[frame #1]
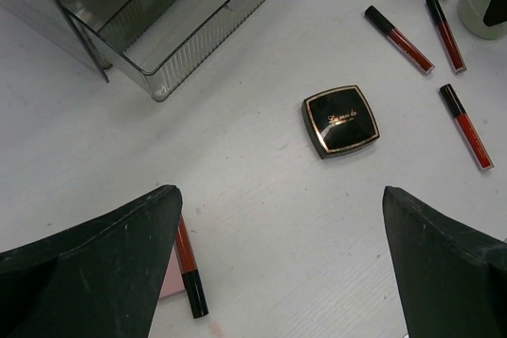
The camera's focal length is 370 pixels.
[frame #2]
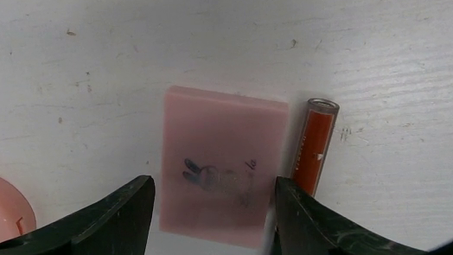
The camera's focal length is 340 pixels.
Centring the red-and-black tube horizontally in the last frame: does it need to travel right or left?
left
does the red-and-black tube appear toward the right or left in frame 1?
right
